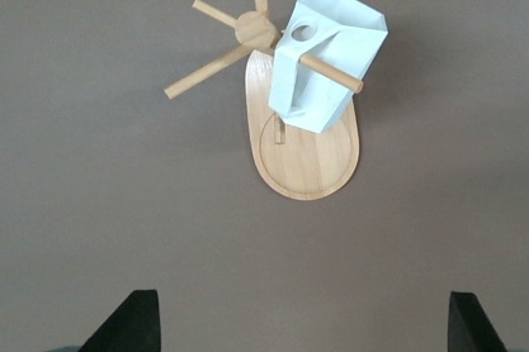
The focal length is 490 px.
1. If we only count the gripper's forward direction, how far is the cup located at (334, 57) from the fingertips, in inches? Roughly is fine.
9
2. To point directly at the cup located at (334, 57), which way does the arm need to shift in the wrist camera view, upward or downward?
up
